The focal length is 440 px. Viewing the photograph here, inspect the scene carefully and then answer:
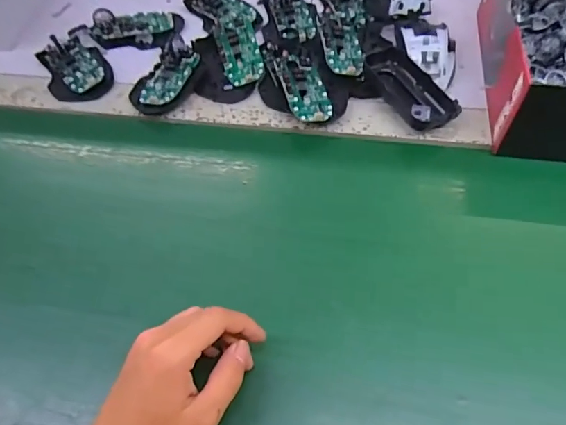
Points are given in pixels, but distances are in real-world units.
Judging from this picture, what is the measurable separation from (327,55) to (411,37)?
9.7cm

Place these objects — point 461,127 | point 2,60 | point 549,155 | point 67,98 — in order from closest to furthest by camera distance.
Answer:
point 549,155, point 461,127, point 67,98, point 2,60

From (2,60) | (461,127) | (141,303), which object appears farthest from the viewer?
(141,303)

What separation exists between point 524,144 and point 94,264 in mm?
558

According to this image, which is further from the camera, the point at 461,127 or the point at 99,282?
the point at 99,282

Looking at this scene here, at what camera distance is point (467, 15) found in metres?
0.563

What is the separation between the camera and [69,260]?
587mm

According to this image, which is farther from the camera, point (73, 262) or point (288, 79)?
point (73, 262)

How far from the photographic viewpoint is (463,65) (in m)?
0.512

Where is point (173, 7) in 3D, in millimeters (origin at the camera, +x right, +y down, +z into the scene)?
(-153, -284, 612)

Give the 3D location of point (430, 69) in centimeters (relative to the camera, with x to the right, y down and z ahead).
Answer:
(16.5, -16.0, 49.4)

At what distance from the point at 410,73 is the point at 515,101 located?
123mm

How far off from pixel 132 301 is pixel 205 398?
468mm

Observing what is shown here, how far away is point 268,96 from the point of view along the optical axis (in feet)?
1.632

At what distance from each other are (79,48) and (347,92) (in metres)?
0.340

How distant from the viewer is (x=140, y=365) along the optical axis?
0.272 meters

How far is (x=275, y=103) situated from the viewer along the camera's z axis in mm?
491

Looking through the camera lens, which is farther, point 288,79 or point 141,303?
point 141,303

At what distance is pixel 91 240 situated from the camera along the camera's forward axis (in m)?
0.617

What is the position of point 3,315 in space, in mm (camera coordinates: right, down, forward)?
(-347, 128, 547)

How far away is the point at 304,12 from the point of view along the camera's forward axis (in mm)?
573

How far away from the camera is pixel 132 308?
69.9 cm
